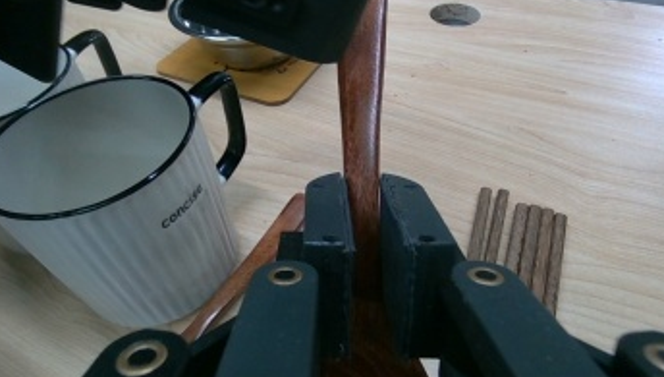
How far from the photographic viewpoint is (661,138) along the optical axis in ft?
0.95

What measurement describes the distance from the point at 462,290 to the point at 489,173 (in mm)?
227

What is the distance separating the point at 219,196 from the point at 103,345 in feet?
0.32

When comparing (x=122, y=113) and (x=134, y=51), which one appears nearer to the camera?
(x=122, y=113)

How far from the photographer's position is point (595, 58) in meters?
0.36

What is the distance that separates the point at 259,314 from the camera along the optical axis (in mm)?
60

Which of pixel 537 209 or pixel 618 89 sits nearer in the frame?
pixel 537 209

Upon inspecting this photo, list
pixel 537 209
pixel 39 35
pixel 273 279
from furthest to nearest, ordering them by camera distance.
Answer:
pixel 537 209 > pixel 39 35 > pixel 273 279

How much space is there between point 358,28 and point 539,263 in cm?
18.9

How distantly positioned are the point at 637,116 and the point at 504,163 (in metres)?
0.12

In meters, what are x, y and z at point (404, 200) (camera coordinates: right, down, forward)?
(0.016, 0.002, 0.091)

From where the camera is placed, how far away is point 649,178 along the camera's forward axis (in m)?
0.27

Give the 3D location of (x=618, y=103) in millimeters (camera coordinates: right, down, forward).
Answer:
(216, -64, 317)

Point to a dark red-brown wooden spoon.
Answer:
(361, 95)

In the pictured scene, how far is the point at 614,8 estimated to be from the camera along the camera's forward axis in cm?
41.3

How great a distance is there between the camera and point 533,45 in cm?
37.7

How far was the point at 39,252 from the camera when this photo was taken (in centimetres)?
15.7

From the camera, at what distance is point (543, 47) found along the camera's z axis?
373mm
